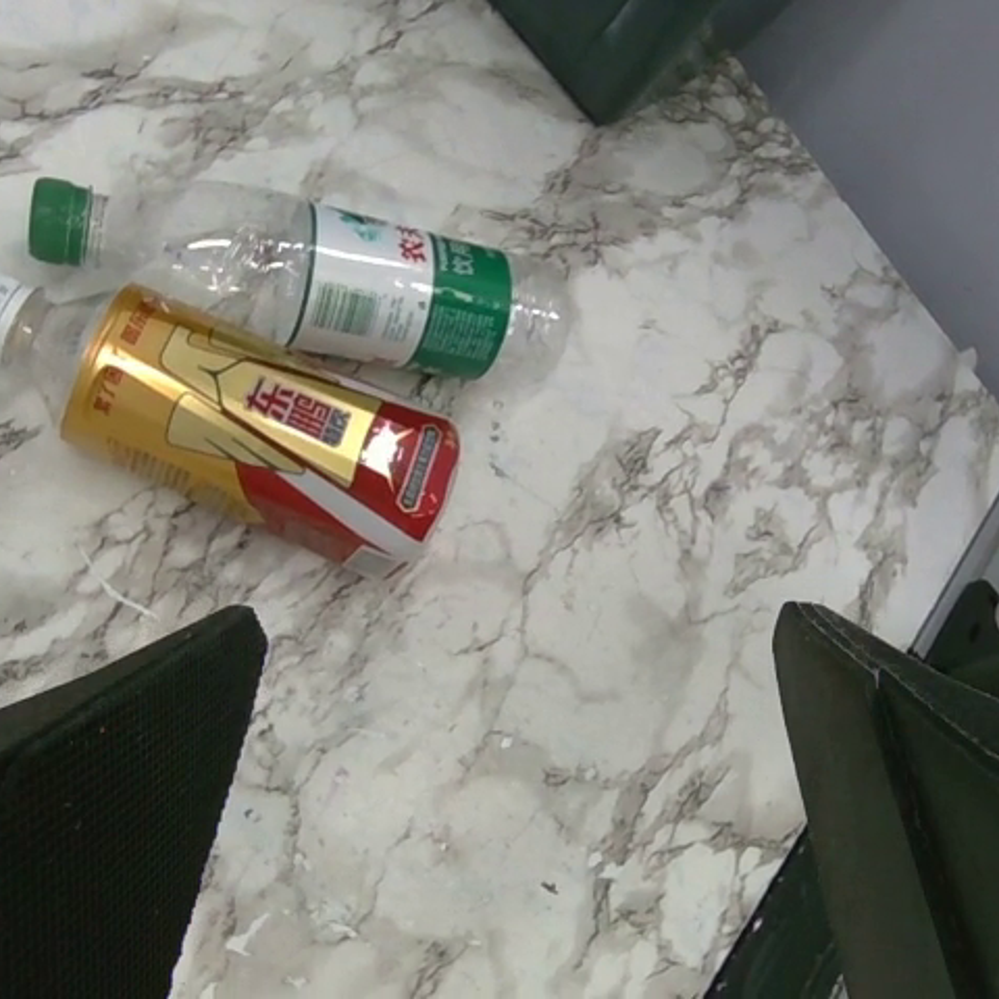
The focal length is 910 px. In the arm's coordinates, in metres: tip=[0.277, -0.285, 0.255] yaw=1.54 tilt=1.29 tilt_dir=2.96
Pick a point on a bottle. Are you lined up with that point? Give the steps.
Bottle: pixel (217, 415)
Where the gripper would land if lowered straight down: (230, 764)
Error right in the picture ≈ -0.031 m
Error up in the picture ≈ 0.115 m
Picture right, in the arm's axes = (cos(yaw), sin(yaw)) = (cos(1.54), sin(1.54)) = (0.031, 1.000)
Picture up, in the arm's axes = (-sin(yaw), cos(yaw)) = (-1.000, 0.031)
Move = error right · picture right + error up · picture up = -0.031 · (0.031, 1.000) + 0.115 · (-1.000, 0.031) = (-0.116, -0.027) m
Goal = tip + move = (0.277, -0.285) + (-0.116, -0.027) = (0.161, -0.312) m
Length of the move = √((-0.116)² + (-0.027)²) = 0.119 m
Lined up (within 0.02 m)? 0.119 ≥ 0.02, so no
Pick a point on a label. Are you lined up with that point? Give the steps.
Label: pixel (406, 290)
Where the gripper would land if lowered straight down: (230, 764)
Error right in the picture ≈ 0.037 m
Error up in the picture ≈ 0.192 m
Picture right, in the arm's axes = (cos(yaw), sin(yaw)) = (cos(1.54), sin(1.54)) = (0.031, 1.000)
Picture up, in the arm's axes = (-sin(yaw), cos(yaw)) = (-1.000, 0.031)
Move = error right · picture right + error up · picture up = 0.037 · (0.031, 1.000) + 0.192 · (-1.000, 0.031) = (-0.191, 0.043) m
Goal = tip + move = (0.277, -0.285) + (-0.191, 0.043) = (0.086, -0.242) m
Length of the move = √((-0.191)² + 0.043²) = 0.196 m
Lined up (within 0.02 m)? 0.196 ≥ 0.02, so no
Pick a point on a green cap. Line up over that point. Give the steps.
Green cap: pixel (57, 198)
Where the gripper would land if lowered straight down: (230, 764)
Error right in the picture ≈ -0.098 m
Error up in the picture ≈ 0.197 m
Picture right, in the arm's axes = (cos(yaw), sin(yaw)) = (cos(1.54), sin(1.54)) = (0.031, 1.000)
Picture up, in the arm's axes = (-sin(yaw), cos(yaw)) = (-1.000, 0.031)
Move = error right · picture right + error up · picture up = -0.098 · (0.031, 1.000) + 0.197 · (-1.000, 0.031) = (-0.200, -0.092) m
Goal = tip + move = (0.277, -0.285) + (-0.200, -0.092) = (0.077, -0.377) m
Length of the move = √((-0.200)² + (-0.092)²) = 0.220 m
Lined up before the move (within 0.02 m)? 0.220 ≥ 0.02, so no
